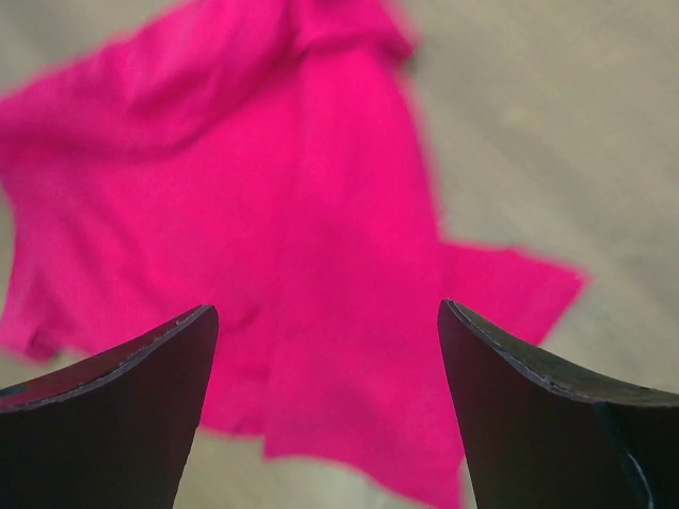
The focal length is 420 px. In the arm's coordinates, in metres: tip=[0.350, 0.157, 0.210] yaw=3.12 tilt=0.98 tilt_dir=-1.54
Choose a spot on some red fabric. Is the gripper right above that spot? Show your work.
Red fabric: pixel (225, 159)
Where the gripper would land: (353, 305)
Offset right in the picture ≈ -0.102 m
Offset up in the picture ≈ 0.119 m
Picture right, in the arm's axes = (cos(yaw), sin(yaw)) = (cos(3.12), sin(3.12)) = (-1.000, 0.022)
Picture up, in the arm's axes = (-sin(yaw), cos(yaw)) = (-0.022, -1.000)
Move = offset right * picture right + offset up * picture up = -0.102 * (-1.000, 0.022) + 0.119 * (-0.022, -1.000) = (0.099, -0.121) m
New position = tip + move = (0.350, 0.157) + (0.099, -0.121) = (0.449, 0.036) m
Distance to move = sqrt(0.099^2 + (-0.121)^2) = 0.156 m
Lined up (within 0.02 m)? 0.156 >= 0.02, so no
